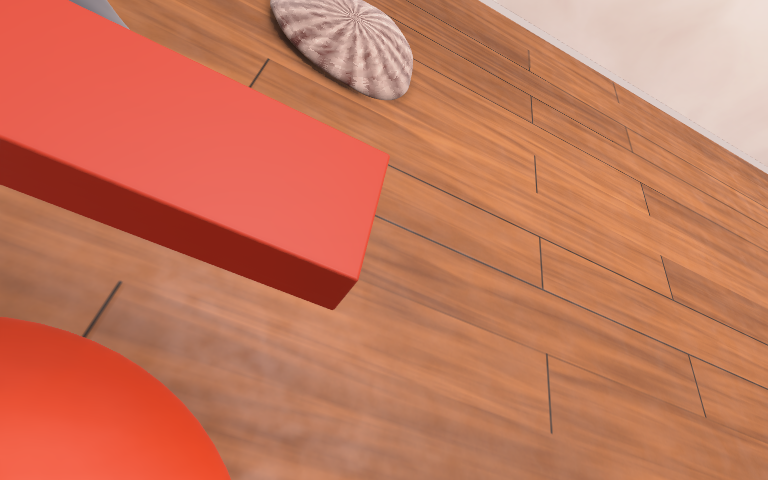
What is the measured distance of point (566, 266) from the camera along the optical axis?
886 mm

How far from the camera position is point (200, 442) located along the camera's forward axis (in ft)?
1.16

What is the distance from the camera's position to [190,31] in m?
0.79

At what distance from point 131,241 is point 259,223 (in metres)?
0.42

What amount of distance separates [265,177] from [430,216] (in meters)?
0.58

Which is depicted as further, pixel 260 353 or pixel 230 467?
pixel 260 353

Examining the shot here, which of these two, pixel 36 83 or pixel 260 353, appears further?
pixel 260 353

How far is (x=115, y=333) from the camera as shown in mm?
486

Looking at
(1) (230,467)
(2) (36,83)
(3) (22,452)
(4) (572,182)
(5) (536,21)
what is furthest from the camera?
(5) (536,21)

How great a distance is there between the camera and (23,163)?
19.5 centimetres

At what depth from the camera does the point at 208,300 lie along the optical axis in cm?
54.9

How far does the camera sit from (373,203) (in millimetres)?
254

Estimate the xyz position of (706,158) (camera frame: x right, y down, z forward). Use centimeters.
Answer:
(113.6, -28.7, 153.8)

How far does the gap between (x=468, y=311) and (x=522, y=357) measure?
11.5cm

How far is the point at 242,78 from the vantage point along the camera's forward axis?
2.562 feet

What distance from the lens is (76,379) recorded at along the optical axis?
334 millimetres

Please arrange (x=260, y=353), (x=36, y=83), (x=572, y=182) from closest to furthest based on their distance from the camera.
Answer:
(x=36, y=83)
(x=260, y=353)
(x=572, y=182)

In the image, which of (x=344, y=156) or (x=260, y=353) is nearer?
(x=344, y=156)

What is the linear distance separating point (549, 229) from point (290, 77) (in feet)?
2.01

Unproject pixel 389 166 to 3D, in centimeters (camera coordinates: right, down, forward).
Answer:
(1.0, -13.8, 82.1)

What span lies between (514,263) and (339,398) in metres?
0.44

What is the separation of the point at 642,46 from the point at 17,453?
6.065 ft

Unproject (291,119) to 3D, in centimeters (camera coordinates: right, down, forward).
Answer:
(-5.5, -7.2, 26.2)
